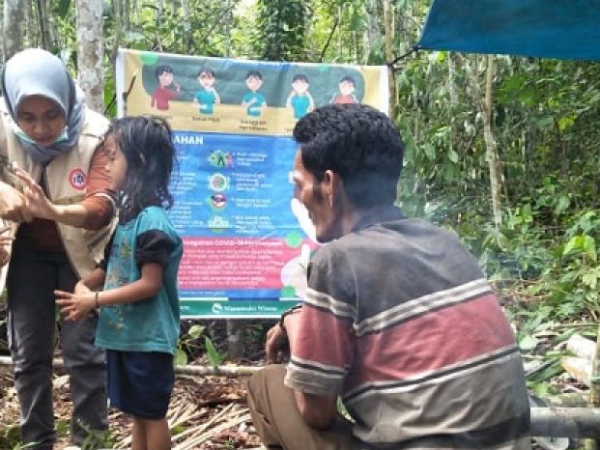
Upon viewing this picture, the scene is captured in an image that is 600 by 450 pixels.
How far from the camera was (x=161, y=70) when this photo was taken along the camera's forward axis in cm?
533

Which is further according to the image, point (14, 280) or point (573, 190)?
point (573, 190)

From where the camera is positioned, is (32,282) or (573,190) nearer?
(32,282)

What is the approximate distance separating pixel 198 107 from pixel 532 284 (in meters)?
4.10

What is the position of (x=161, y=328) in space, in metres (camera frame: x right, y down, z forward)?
(-0.63, 0.47, 3.46)

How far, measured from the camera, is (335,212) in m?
2.59

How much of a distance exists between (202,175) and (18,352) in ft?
6.99

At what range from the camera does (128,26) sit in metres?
12.2

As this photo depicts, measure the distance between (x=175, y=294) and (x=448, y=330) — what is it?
67.5 inches

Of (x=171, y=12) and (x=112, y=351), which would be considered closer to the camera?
(x=112, y=351)

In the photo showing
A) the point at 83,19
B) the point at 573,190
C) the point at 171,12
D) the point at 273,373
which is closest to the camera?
the point at 273,373

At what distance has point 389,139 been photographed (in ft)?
8.35

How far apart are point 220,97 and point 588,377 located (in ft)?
10.1

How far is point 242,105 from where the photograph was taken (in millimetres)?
5576

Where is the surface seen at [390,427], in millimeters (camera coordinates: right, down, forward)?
(280, 627, 2351)

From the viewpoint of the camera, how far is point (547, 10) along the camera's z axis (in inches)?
175

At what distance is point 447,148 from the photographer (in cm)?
966

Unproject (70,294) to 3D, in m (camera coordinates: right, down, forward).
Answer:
(-1.05, 0.31, 3.44)

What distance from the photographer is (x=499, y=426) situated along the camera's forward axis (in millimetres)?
2279

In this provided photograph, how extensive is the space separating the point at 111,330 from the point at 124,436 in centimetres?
120

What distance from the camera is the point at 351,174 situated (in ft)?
8.34

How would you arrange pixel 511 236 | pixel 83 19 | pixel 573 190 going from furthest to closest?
1. pixel 573 190
2. pixel 511 236
3. pixel 83 19

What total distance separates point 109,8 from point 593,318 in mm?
6378
